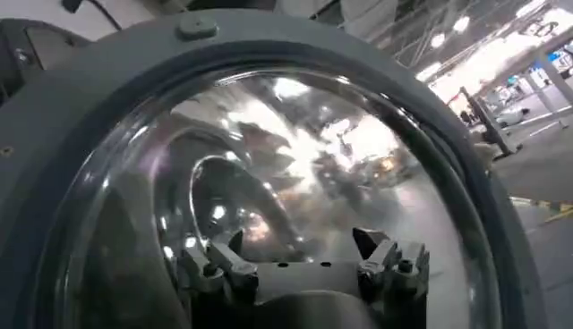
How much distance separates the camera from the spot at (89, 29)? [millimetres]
2127 millimetres
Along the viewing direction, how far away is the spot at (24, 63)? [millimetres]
415 millimetres
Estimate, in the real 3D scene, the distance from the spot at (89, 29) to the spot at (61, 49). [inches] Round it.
85 inches
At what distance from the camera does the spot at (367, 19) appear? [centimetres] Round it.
574 centimetres
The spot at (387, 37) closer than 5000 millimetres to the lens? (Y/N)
N
